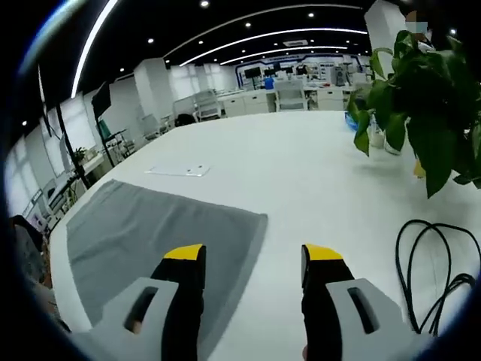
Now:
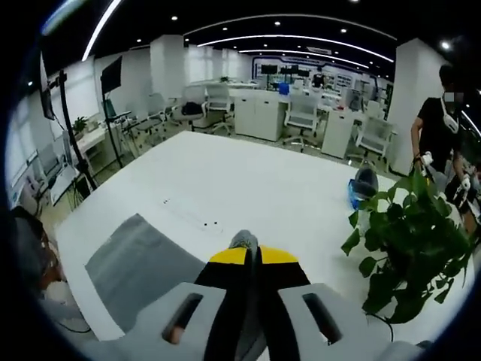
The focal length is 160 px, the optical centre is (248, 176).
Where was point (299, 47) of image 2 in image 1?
[276, 44]
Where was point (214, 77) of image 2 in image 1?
[201, 90]
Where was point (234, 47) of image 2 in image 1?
[215, 60]
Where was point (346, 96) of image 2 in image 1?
[330, 76]
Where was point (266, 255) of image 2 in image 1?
on the gripper
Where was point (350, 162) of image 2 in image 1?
hidden
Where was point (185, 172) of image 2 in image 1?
[172, 147]
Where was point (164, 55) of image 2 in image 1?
[149, 79]
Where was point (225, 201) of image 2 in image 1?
[211, 151]
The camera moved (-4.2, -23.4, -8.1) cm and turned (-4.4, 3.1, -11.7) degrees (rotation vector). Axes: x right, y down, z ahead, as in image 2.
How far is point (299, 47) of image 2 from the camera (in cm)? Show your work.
Match in image 1: (276, 44)
Lens distortion: too large to triangulate
Estimated depth ≈ 443.3 cm
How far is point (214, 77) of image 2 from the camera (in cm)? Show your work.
Match in image 1: (201, 90)
Lens distortion: too large to triangulate
Estimated depth ≈ 532.6 cm
